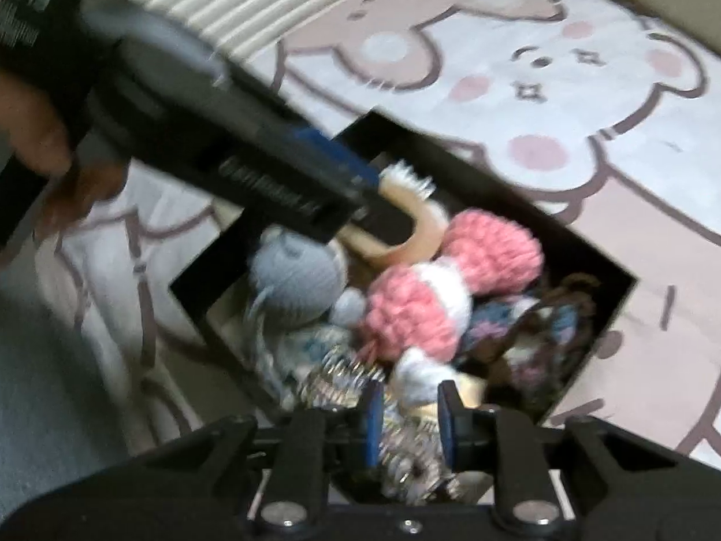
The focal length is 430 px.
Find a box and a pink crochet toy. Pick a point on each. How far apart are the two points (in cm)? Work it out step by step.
Box: at (213, 291), depth: about 23.2 cm
Pink crochet toy: at (422, 303), depth: about 18.5 cm
Difference in the image plane: about 12.3 cm
Depth difference = 23.2 - 18.5 = 4.7 cm
Distance = sqrt(difference in the image plane^2 + depth difference^2) = sqrt(12.3^2 + 4.7^2) = 13.2 cm
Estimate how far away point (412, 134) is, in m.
0.246
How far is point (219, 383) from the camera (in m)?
0.246
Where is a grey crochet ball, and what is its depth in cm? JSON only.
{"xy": [303, 272], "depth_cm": 19.7}
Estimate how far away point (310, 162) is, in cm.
10.7
